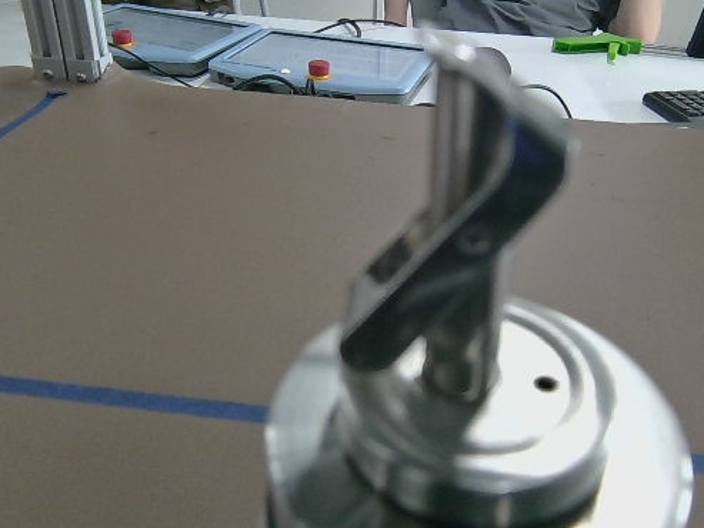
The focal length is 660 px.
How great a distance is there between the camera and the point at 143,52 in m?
0.963

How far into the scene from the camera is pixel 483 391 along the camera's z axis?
149 mm

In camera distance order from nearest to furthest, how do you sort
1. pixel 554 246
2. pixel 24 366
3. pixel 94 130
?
pixel 24 366 → pixel 554 246 → pixel 94 130

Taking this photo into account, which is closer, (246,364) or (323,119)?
(246,364)

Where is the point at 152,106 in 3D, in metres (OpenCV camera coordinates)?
(-0.182, -0.144, 0.603)

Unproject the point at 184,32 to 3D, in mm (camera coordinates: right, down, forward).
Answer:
(-268, -372, 1053)

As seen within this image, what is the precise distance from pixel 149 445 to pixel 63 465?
34mm

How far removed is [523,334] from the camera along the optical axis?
0.165 meters

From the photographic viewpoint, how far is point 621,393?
0.158 meters

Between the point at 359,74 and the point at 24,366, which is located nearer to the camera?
the point at 24,366

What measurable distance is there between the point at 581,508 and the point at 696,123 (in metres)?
0.835

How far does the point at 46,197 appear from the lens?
0.460m

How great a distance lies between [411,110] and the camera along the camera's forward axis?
61.7cm

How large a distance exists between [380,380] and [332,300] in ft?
0.728

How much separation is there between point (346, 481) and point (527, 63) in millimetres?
1045

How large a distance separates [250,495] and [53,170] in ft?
1.085

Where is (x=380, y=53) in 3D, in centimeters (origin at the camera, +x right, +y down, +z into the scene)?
(4.4, -32.4, 100.0)

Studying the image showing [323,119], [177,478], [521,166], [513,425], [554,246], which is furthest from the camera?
[323,119]

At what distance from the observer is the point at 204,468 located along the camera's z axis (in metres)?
0.279

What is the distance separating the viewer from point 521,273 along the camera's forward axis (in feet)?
1.316

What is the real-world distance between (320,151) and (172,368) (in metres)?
0.260

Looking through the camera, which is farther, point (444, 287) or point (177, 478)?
point (177, 478)

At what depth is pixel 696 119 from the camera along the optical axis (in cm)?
84.5
